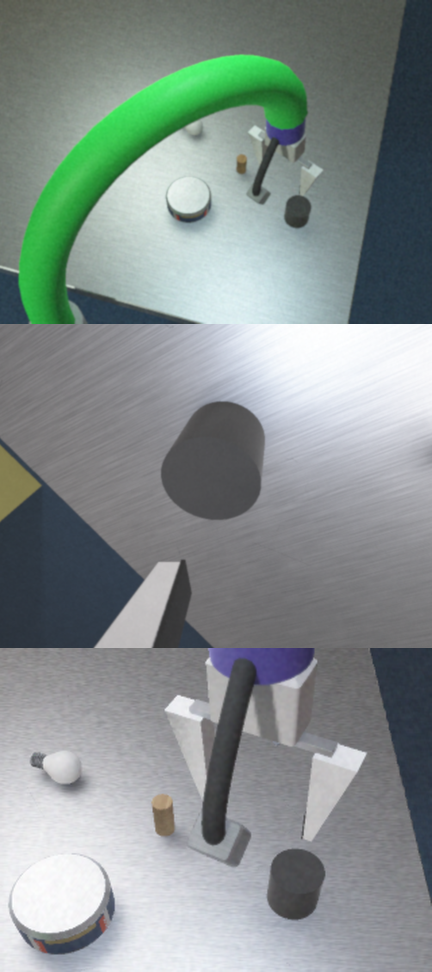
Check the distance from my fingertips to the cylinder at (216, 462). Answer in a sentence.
I estimate 62 mm.
